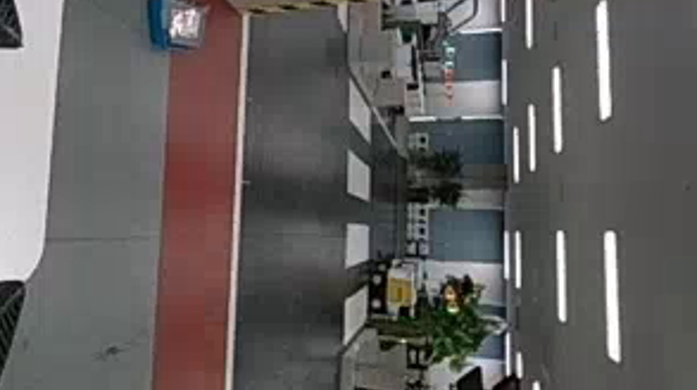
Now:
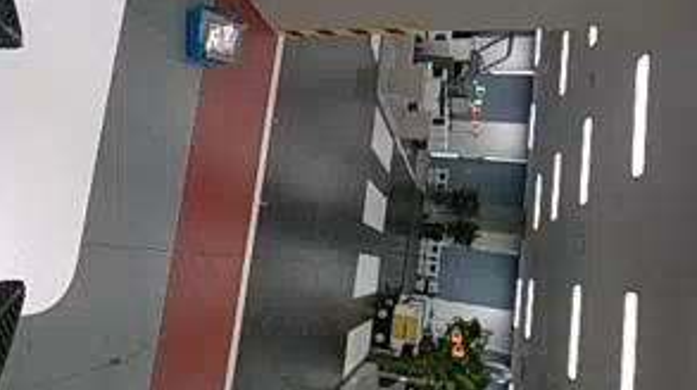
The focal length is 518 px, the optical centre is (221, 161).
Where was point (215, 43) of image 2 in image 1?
[179, 29]
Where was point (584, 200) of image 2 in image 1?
[558, 149]
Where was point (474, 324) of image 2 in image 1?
[466, 280]
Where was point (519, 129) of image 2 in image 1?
[492, 86]
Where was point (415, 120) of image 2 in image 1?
[389, 87]
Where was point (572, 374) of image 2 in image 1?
[562, 317]
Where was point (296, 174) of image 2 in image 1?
[276, 152]
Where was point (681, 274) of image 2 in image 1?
[653, 208]
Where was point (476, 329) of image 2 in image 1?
[469, 285]
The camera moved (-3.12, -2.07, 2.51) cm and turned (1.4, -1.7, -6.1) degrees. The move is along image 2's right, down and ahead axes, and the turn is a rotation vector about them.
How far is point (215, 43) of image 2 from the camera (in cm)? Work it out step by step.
Match in image 1: (179, 29)
Lens distortion: small
Without the rotation = (179, 29) rotated by (-1.4, 1.7, 6.1) degrees = (208, 40)
Disparity in x = 208 - 215 = -7 px, too small to triangulate
Depth: about 214.4 cm
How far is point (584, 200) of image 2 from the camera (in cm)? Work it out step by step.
Match in image 1: (558, 149)
Lens distortion: small
Without the rotation = (558, 149) rotated by (-1.4, 1.7, 6.1) degrees = (579, 199)
Disparity in x = 579 - 584 = -5 px, too small to triangulate
Depth: about 706.2 cm
